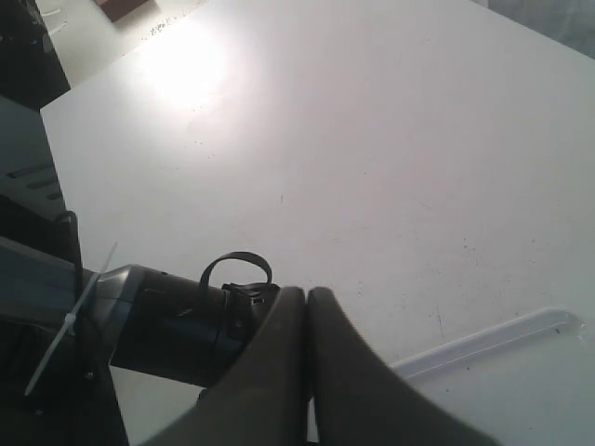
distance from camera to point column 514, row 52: 0.682 m
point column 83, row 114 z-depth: 0.924 m
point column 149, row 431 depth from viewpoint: 0.512 m
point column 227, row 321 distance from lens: 0.318 m
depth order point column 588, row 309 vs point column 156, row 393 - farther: point column 156, row 393
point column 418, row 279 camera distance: 0.522 m
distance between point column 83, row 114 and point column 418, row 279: 0.742 m
